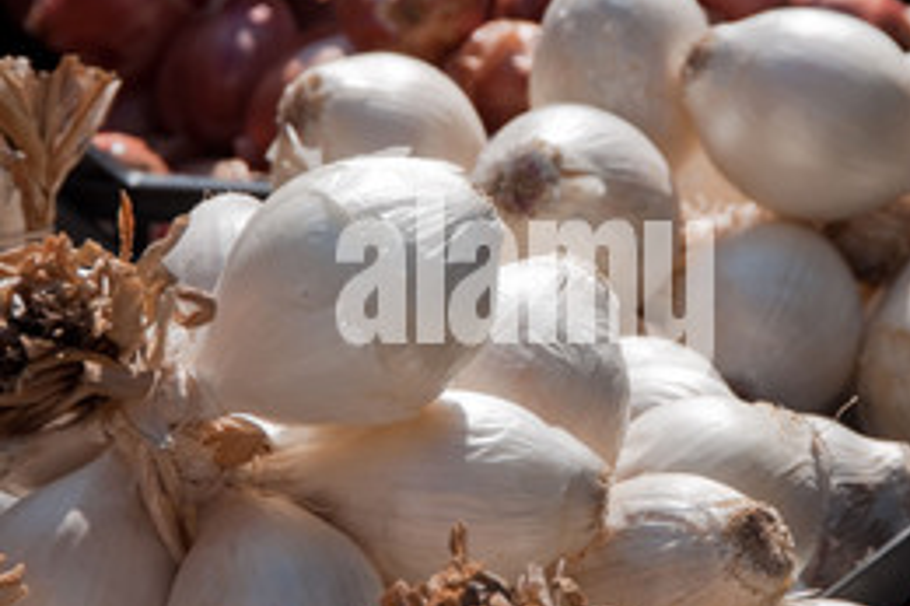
Could you estimate how far point <82, 317> is from the camera?

72.3 cm

How distant is the white onion at <449, 485> from point <82, 317>?

9.0 cm

What's the camera-distance offset of point <813, 92> beyond the white onion at <449, 485>?

27.5 cm

From the viewpoint of this shot, is point <208, 492> under 200 cm away?

yep

Is point <362, 460> more than 32 cm from where the picture was taken?

yep

How far is point <208, 492> from point <362, 460>?

3.6 cm

